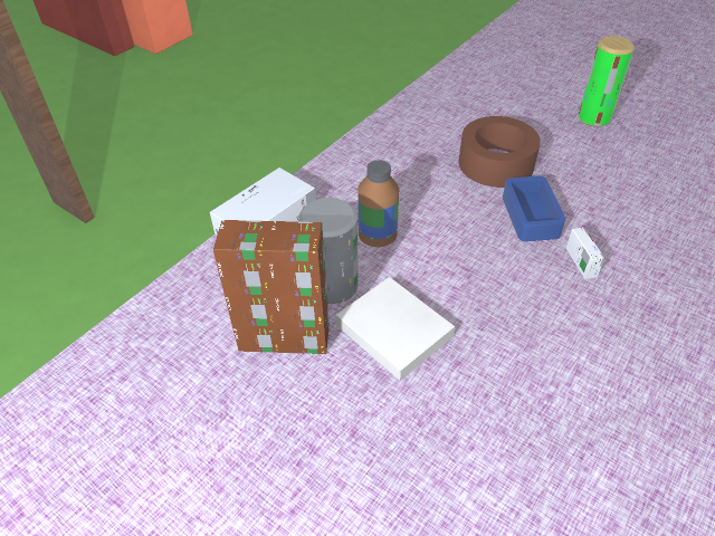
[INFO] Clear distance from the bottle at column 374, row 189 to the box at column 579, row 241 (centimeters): 22.5
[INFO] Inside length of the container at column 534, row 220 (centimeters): 8.6
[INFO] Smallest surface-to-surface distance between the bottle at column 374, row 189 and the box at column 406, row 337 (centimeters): 7.3
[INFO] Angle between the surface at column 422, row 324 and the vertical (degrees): 90
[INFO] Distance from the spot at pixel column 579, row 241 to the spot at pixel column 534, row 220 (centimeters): 8.5
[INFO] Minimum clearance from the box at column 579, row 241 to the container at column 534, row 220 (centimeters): 2.0
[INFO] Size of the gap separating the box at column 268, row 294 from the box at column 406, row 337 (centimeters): 0.8
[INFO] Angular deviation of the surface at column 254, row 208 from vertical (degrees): 90
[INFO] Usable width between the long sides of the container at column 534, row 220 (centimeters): 4.6
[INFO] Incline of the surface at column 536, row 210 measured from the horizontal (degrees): 0
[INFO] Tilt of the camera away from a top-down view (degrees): 44
